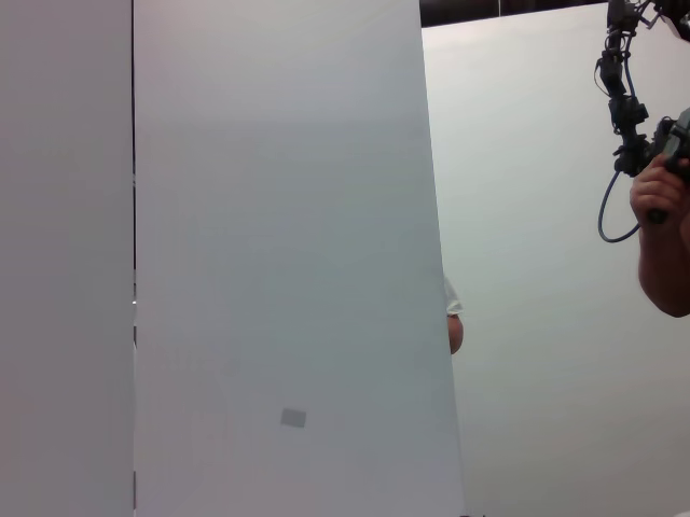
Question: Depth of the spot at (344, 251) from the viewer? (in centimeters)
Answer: 84.1 cm.

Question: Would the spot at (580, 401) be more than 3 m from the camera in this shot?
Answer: No.

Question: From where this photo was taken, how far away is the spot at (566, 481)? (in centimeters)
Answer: 166.8 cm.

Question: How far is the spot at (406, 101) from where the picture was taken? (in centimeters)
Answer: 87.6 cm.

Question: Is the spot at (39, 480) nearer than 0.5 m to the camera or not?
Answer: No.

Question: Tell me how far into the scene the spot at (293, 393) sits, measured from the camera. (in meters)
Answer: 0.811 m.

